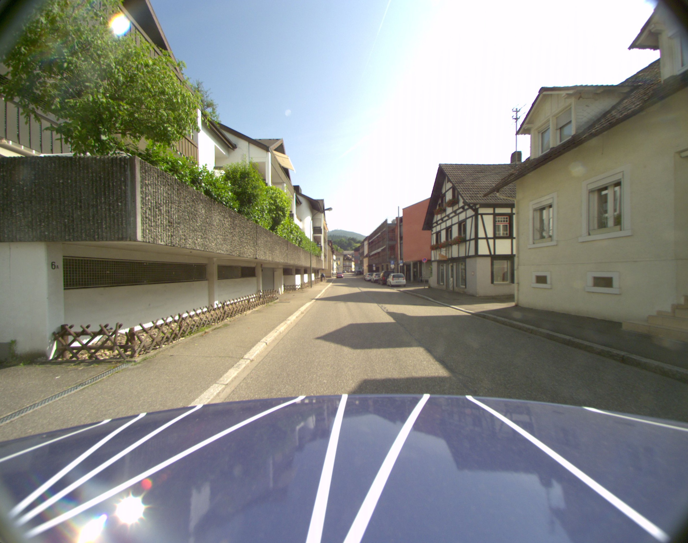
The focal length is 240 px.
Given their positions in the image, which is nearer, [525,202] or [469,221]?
[525,202]

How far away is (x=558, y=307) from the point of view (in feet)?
26.7

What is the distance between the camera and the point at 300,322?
333 inches

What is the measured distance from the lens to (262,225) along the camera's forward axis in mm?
10225

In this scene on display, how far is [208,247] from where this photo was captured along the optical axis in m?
5.82

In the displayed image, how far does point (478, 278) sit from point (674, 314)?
28.7 feet

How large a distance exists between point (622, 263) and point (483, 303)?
678cm

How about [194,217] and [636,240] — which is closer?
[194,217]

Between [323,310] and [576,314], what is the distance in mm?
8880

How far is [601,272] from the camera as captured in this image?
6.76 meters

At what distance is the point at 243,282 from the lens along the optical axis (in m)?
12.0

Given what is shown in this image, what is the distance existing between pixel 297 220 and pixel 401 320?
25.0 metres

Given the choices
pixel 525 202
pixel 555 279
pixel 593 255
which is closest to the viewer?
pixel 593 255

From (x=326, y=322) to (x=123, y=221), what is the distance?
5863mm

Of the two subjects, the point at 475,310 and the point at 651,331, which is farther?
the point at 475,310

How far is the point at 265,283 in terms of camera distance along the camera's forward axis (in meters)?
16.4

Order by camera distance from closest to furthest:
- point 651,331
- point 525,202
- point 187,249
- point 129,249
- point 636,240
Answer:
point 129,249
point 187,249
point 651,331
point 636,240
point 525,202

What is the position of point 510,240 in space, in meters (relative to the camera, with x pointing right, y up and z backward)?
(9.39, 1.92, -13.76)

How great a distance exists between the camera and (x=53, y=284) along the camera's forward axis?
395 cm

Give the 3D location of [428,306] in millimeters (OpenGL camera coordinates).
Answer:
(4292, -1667, -12466)

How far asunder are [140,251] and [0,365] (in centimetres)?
275

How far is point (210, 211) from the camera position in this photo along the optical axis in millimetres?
5895

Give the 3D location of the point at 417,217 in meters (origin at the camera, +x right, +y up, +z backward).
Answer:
(9.51, 7.42, -31.80)
